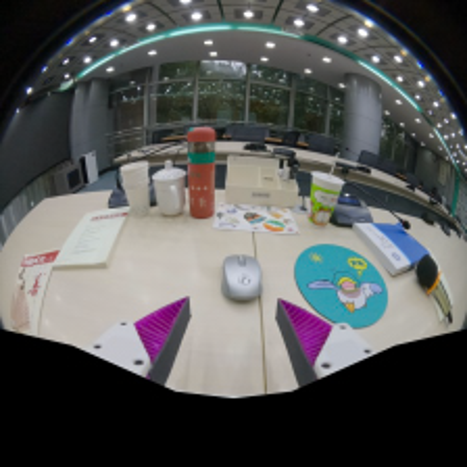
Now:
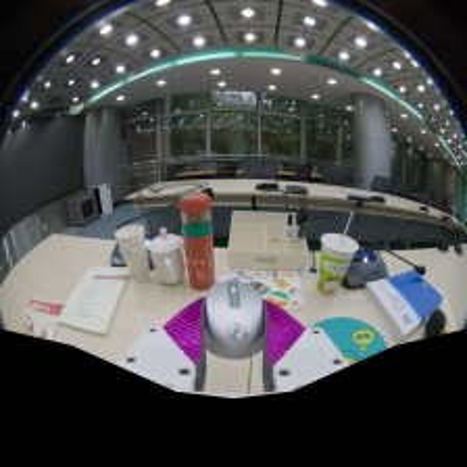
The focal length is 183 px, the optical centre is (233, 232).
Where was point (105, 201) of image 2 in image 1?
[90, 169]
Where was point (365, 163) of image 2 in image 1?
[353, 138]
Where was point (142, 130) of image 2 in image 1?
[128, 99]
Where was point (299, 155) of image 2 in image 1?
[286, 124]
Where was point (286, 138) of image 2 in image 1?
[274, 108]
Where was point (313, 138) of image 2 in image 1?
[302, 110]
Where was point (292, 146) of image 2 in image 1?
[280, 117]
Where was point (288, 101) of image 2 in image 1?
[279, 73]
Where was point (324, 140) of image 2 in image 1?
[313, 113]
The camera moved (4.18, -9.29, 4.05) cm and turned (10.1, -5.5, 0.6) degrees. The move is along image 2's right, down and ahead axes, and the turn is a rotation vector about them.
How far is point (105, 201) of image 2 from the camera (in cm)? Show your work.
Match in image 1: (90, 169)
Lens distortion: too large to triangulate
Depth ≈ 339.6 cm
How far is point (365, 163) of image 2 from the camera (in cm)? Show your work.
Match in image 1: (353, 138)
Lens distortion: too large to triangulate
Depth ≈ 298.5 cm
